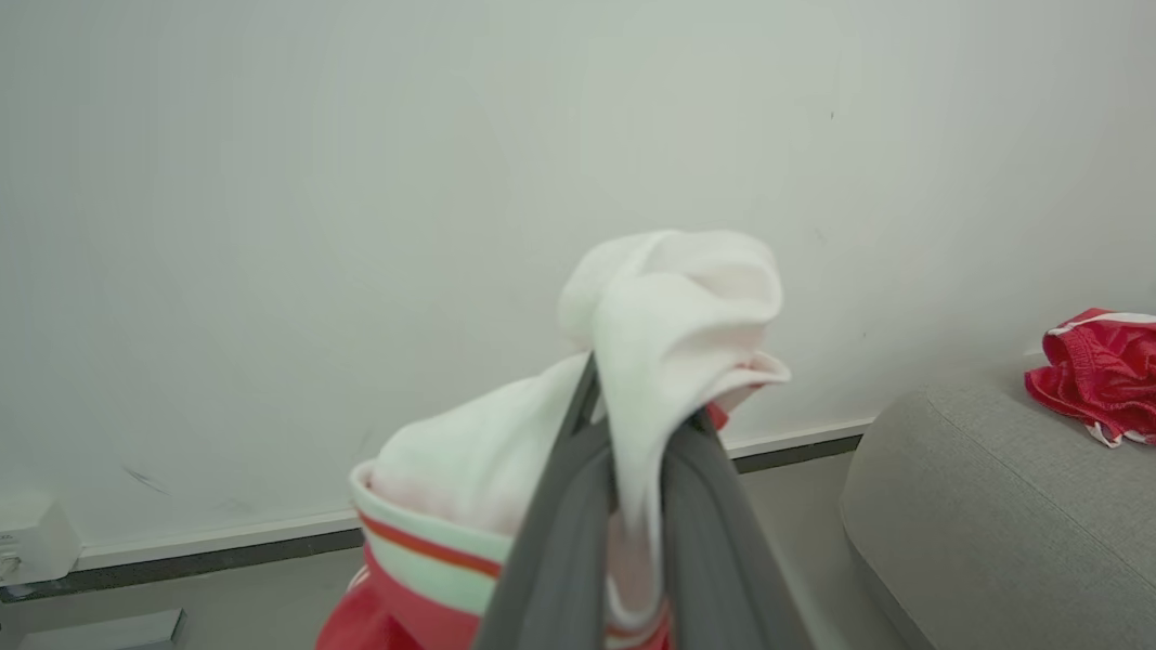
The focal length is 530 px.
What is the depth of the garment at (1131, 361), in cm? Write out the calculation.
Actual size ~ 12.4 cm
Opposite edges: (1129, 438), (1133, 313)
Apparent size = sqrt((1133 - 1129)**2 + (438 - 313)**2) = 125 px
Distance from the camera = focal length * actual size / apparent size = 530 * 12.4 / 125 = 52.6 cm
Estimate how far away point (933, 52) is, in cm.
68.1
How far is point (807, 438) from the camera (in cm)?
94.4
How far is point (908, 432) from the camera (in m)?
0.611
